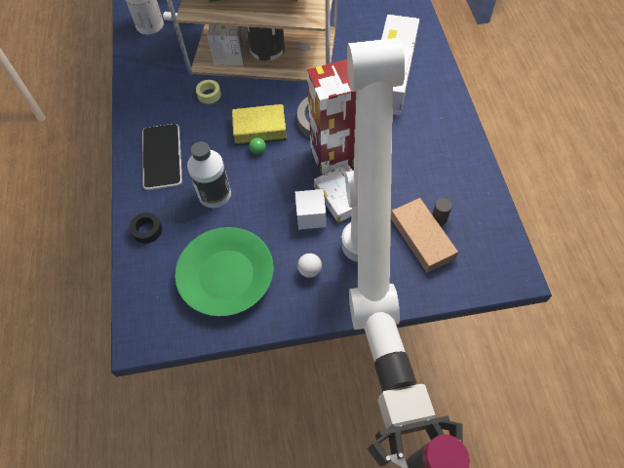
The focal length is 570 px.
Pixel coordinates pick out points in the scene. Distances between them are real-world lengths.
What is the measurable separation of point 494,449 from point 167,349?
93.4cm

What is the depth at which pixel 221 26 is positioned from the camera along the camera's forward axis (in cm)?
113.4

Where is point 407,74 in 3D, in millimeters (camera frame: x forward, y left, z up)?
(1080, -181, 303)

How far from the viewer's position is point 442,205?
37.74 inches

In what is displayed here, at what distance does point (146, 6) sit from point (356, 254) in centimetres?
71.0

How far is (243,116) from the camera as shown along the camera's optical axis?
108.3 centimetres

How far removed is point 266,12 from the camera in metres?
1.07

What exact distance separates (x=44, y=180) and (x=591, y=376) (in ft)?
5.74

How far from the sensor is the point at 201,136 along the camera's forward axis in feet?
3.63

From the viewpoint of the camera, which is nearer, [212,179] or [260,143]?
[212,179]

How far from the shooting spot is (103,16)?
2.25 m

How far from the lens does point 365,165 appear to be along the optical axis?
0.66 metres

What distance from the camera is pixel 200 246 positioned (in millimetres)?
970

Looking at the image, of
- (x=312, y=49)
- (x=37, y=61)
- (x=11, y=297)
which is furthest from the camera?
(x=37, y=61)

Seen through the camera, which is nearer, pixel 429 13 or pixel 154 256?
pixel 154 256

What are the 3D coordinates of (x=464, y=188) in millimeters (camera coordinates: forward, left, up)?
(1029, -276, 82)

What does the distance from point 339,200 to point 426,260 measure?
0.18m

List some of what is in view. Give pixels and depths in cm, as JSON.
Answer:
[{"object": "box", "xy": [331, 116], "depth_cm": 91.3}, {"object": "cylinder", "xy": [442, 211], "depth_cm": 95.3}]
